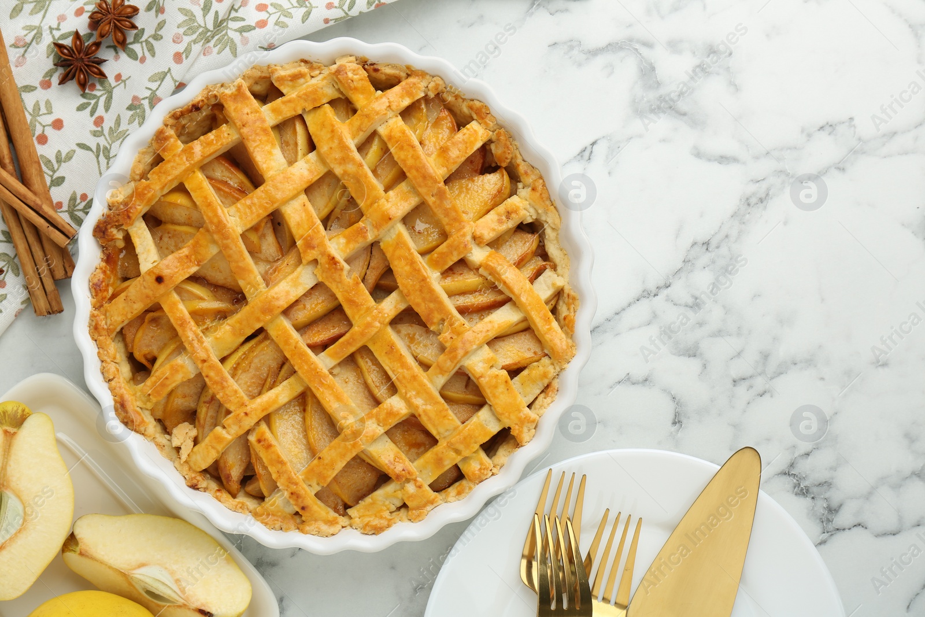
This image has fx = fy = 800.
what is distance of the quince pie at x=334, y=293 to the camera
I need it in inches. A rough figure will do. 15 in.
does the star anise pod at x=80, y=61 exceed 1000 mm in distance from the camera No.
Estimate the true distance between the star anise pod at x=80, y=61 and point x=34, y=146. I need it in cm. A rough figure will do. 5 cm.
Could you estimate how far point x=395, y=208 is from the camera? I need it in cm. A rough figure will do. 37 cm.
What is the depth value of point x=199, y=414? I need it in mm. 391 mm.
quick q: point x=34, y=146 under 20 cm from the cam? No.
